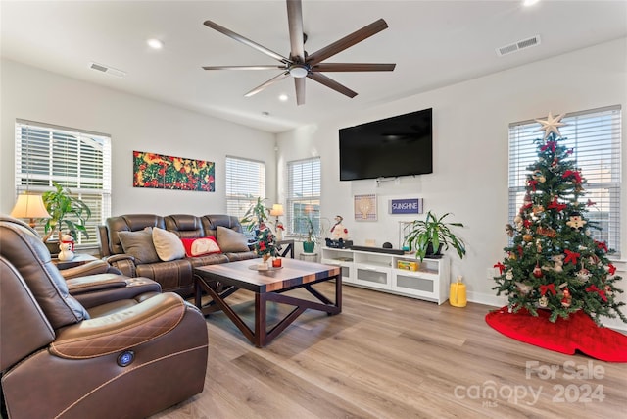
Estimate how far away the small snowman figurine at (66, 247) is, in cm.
285.2
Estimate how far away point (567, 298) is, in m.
2.52
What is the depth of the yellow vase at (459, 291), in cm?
342.8
